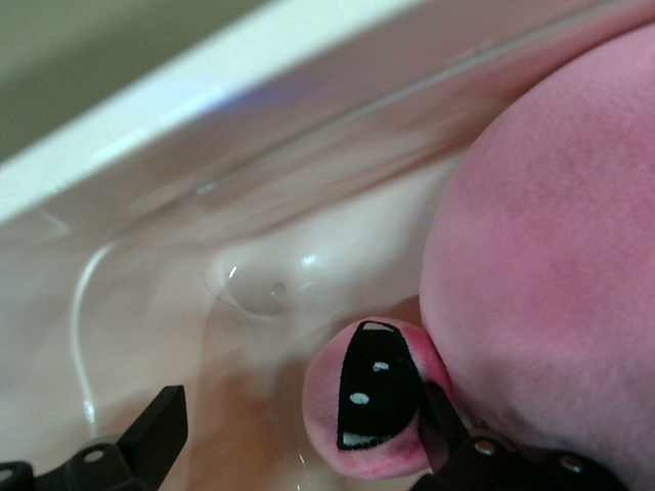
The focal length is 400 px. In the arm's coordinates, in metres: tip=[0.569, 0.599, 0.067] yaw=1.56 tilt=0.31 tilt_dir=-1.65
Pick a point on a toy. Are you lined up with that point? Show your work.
Toy: at (535, 342)
Going straight down, the gripper lands at: (303, 391)
Offset right in the image ≈ 0.082 m
Offset up in the image ≈ 0.036 m
Image right, in the arm's axes = (cos(yaw), sin(yaw)) = (cos(1.56), sin(1.56)) = (0.011, 1.000)
Image up, in the arm's axes = (-sin(yaw), cos(yaw)) = (-1.000, 0.011)
Move = offset right × image right + offset up × image up = 0.082 × (0.011, 1.000) + 0.036 × (-1.000, 0.011) = (-0.035, 0.082) m
Target = tip + move = (0.569, 0.599) + (-0.035, 0.082) = (0.534, 0.681) m
Distance to move = √((-0.035)² + 0.082²) = 0.089 m
Lined up (within 0.02 m)? 0.089 ≥ 0.02, so no
